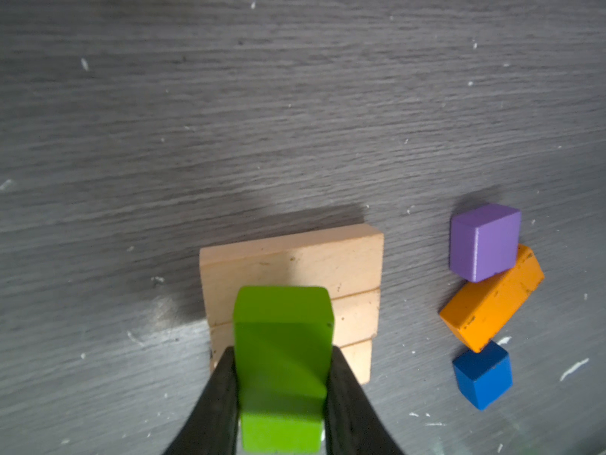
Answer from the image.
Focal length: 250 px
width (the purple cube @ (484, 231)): 3.3 centimeters
